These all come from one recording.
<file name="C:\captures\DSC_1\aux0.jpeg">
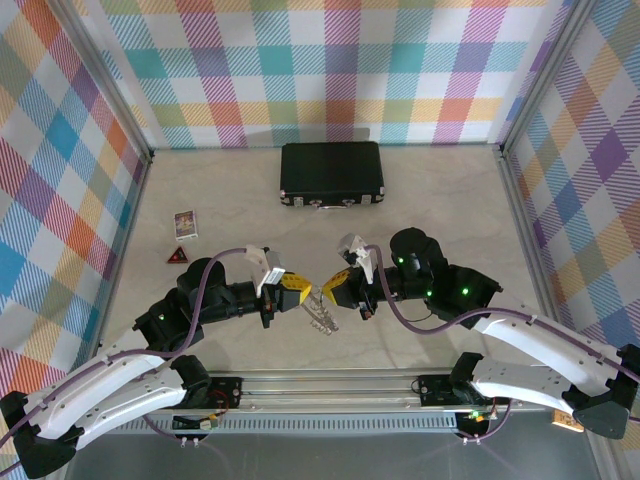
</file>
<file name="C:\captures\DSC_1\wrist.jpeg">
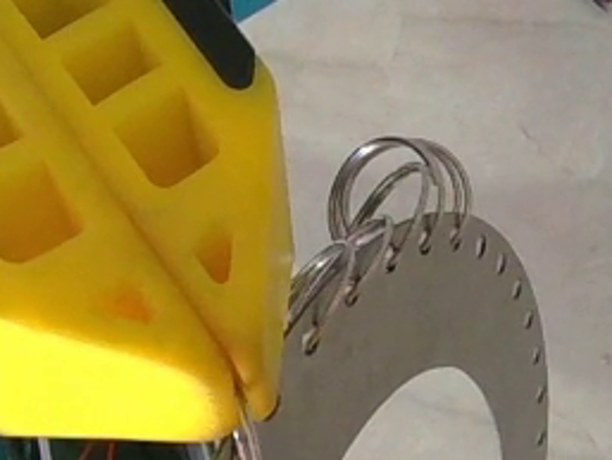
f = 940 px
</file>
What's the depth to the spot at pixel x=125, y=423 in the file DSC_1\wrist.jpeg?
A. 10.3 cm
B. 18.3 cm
A
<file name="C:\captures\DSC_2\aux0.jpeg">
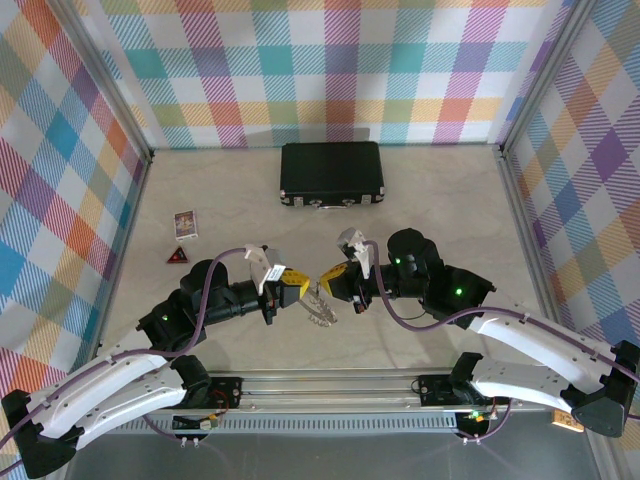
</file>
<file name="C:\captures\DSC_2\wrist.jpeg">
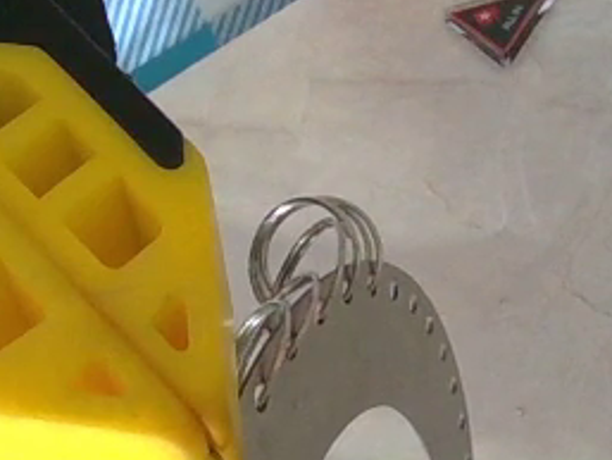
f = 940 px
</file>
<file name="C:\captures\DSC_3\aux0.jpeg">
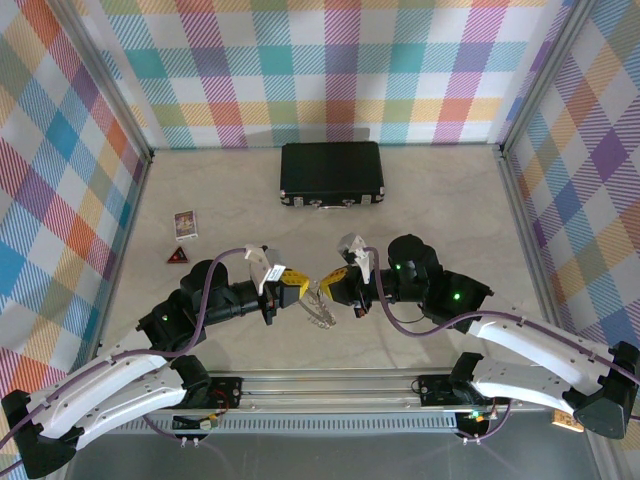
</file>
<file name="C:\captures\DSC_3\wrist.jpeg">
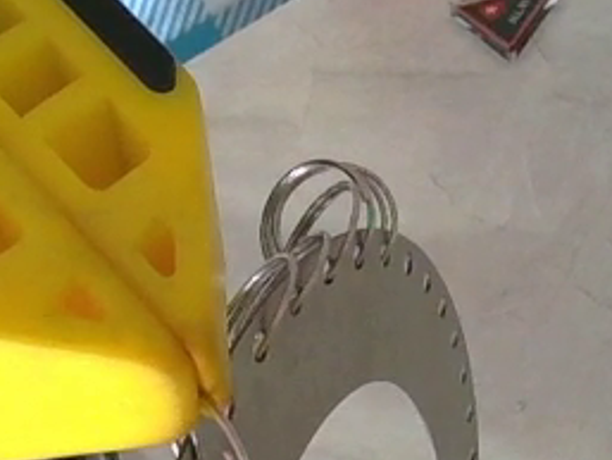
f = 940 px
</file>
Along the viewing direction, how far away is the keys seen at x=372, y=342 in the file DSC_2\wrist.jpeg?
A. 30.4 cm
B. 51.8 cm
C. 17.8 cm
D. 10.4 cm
C
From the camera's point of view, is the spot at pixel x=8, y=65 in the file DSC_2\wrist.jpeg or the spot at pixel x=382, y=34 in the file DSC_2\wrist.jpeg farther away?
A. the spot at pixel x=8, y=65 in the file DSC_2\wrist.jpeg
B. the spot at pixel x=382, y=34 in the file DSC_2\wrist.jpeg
B
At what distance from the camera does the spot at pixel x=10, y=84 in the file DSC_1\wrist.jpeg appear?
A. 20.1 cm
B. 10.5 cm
B
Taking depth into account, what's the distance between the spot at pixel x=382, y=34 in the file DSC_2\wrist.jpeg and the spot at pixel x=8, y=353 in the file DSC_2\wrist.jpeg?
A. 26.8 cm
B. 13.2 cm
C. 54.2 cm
C
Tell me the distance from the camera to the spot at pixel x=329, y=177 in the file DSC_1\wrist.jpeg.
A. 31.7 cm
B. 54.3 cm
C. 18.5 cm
B
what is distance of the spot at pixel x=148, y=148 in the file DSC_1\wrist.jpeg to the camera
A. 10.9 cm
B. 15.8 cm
A
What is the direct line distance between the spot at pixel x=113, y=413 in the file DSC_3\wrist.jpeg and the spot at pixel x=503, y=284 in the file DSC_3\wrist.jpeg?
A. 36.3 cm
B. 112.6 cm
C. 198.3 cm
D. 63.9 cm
A
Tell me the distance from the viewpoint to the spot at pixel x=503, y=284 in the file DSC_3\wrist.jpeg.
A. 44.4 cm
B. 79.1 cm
A
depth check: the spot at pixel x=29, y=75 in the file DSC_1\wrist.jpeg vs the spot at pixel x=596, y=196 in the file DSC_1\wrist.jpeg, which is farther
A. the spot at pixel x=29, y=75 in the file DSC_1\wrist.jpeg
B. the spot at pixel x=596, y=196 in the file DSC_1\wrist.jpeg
B
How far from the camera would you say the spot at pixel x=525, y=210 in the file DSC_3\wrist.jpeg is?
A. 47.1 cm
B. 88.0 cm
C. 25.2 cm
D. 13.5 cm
A
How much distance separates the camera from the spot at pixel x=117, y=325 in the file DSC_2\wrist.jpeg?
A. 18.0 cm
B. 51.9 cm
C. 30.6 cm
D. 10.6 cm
D
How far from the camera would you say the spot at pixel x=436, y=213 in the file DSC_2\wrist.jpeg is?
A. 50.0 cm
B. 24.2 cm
A
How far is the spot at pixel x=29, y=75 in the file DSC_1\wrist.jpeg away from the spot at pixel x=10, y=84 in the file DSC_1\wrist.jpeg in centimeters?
0.3 cm.
